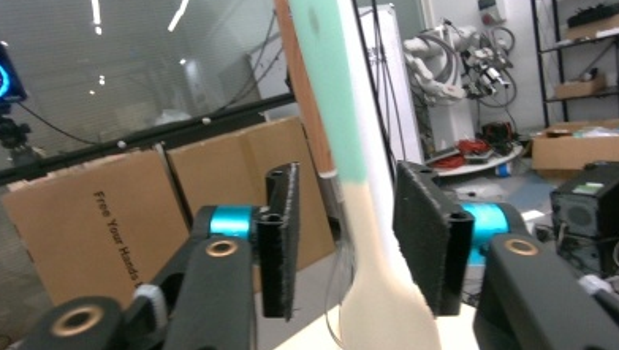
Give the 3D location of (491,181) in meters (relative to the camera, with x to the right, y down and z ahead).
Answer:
(1.388, 0.049, 2.594)

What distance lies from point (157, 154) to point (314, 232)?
3.220ft

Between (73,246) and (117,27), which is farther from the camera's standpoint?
(117,27)

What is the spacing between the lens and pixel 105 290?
1583mm

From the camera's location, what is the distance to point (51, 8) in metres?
2.201

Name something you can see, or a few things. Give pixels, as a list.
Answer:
- turquoise anodised cylindrical collar (233, 220)

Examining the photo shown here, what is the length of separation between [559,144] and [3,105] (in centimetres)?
271.2

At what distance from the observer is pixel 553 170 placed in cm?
226.3

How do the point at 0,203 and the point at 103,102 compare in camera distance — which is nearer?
the point at 0,203

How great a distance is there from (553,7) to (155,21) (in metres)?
2.970

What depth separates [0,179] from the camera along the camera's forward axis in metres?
0.839

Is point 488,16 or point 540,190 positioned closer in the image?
point 540,190

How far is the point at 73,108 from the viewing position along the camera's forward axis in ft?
7.518

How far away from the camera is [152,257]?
1.671 m

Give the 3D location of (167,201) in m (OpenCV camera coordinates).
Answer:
(-0.696, 0.132, 1.688)

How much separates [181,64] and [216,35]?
365mm

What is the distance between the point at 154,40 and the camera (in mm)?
2507

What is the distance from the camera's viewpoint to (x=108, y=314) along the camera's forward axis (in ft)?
0.176
